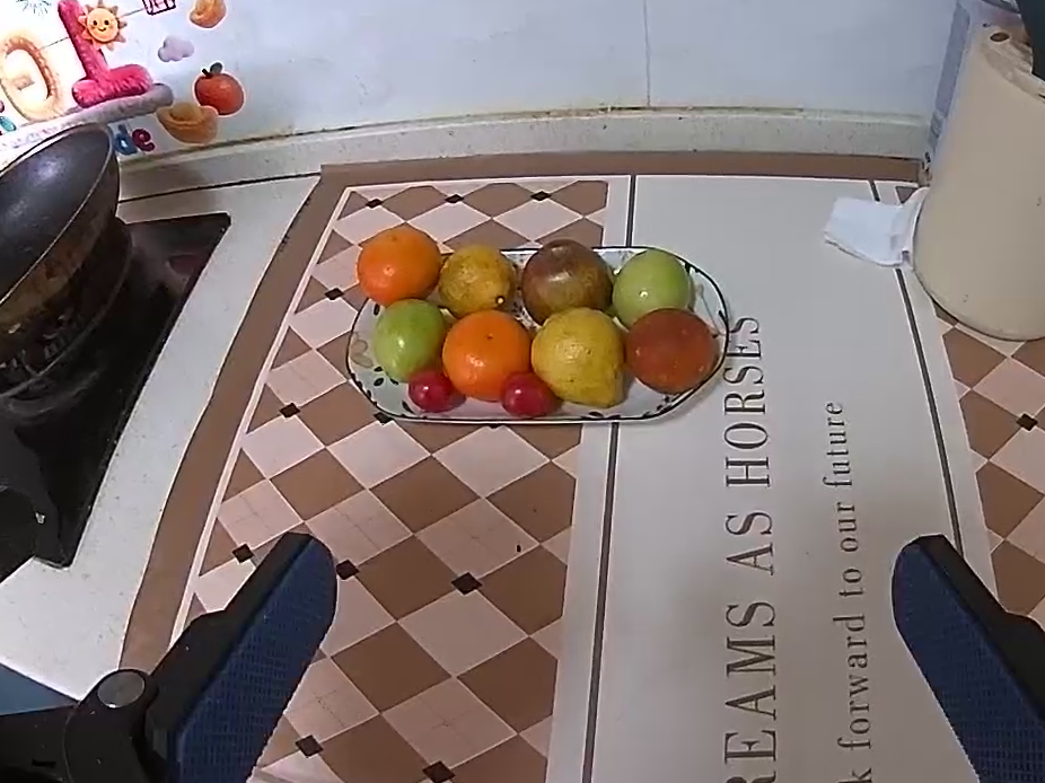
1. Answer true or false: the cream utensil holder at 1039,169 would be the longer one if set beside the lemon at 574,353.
true
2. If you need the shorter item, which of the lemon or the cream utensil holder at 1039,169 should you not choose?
the cream utensil holder
